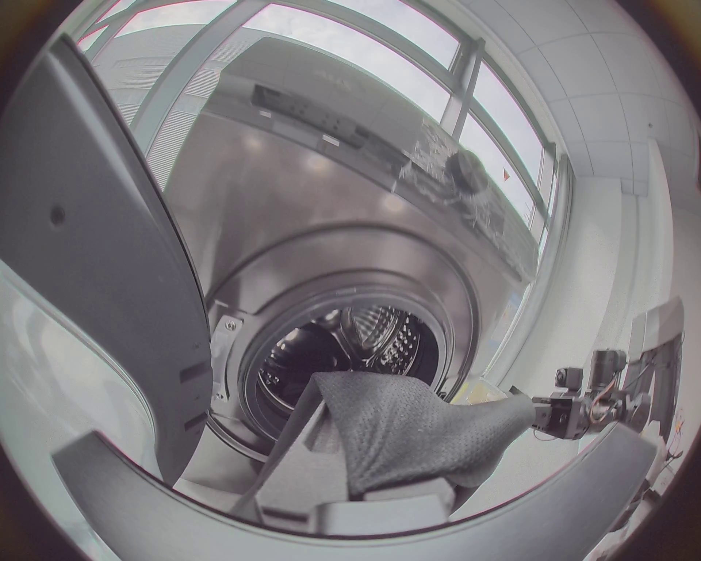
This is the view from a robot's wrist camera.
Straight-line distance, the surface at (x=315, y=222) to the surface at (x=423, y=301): 16.6 centimeters.
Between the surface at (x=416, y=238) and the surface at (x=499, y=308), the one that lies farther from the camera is the surface at (x=499, y=308).
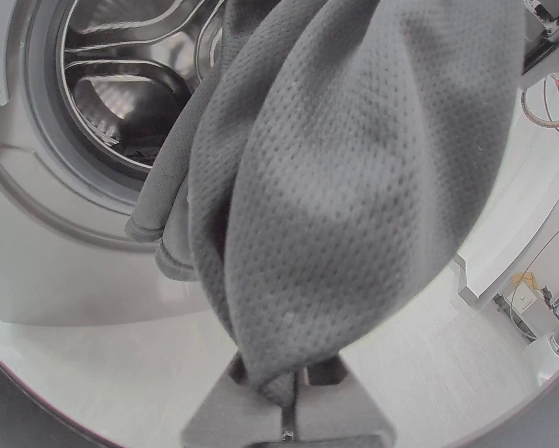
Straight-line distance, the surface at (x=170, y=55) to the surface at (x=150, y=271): 38.9 centimeters.
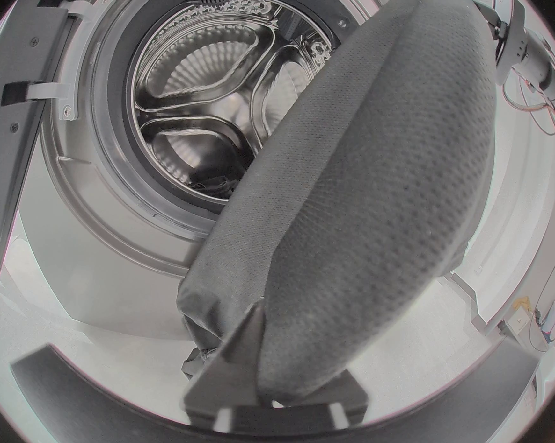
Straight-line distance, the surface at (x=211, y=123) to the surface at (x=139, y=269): 34.7 centimeters.
